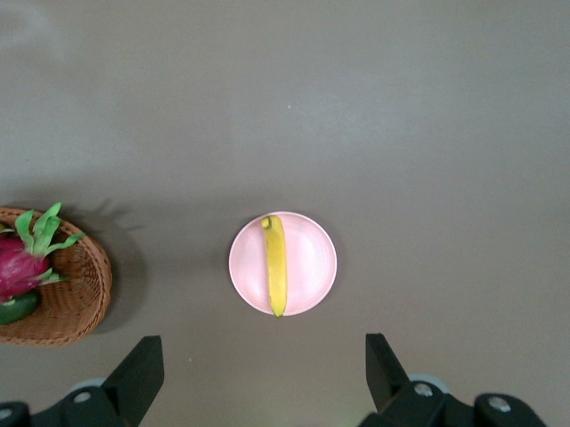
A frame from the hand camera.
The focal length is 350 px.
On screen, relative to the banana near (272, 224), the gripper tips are lower.
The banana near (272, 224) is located 0.409 m from the end effector's fingertips.
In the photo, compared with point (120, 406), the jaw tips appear higher.
